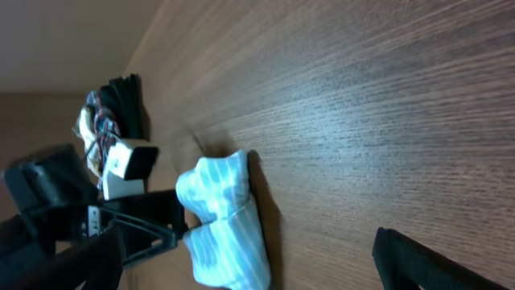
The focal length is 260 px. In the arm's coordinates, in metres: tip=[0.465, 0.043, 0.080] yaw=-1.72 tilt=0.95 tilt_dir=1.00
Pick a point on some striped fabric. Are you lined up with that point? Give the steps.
Striped fabric: pixel (224, 242)
Where the gripper would land if lowered straight down: (380, 196)
Offset right in the picture ~ -0.120 m
Offset up in the picture ~ -0.064 m
Picture right, in the arm's axes = (cos(yaw), sin(yaw)) = (cos(-1.72), sin(-1.72)) = (-0.149, -0.989)
Picture up, in the arm's axes = (-sin(yaw), cos(yaw)) = (0.989, -0.149)
Move = offset right * picture right + offset up * picture up = -0.120 * (-0.149, -0.989) + (-0.064) * (0.989, -0.149) = (-0.045, 0.128) m
New position = tip + move = (0.465, 0.043) + (-0.045, 0.128) = (0.420, 0.171) m
Length of the move = sqrt((-0.045)**2 + 0.128**2) = 0.136 m
Lined up (within 0.02 m)? 0.136 >= 0.02, so no
